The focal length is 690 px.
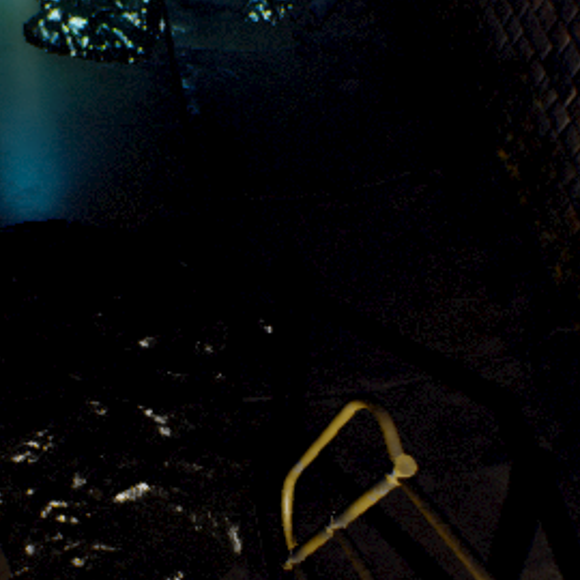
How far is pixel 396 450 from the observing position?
2.01 metres

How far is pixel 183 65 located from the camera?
14.8ft

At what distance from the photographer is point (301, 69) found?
4691mm

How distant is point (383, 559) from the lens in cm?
290

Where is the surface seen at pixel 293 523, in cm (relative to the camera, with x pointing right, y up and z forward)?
(1, -100, 278)

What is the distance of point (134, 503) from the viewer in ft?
9.17

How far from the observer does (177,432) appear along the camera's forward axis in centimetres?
306

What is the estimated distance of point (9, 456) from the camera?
2.73m

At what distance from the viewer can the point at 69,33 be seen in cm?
443

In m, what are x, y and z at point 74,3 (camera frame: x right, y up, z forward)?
(-1.39, 1.75, 4.63)

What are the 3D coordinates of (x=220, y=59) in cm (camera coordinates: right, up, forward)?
(-47, 140, 464)

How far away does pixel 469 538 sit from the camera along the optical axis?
2.98 m
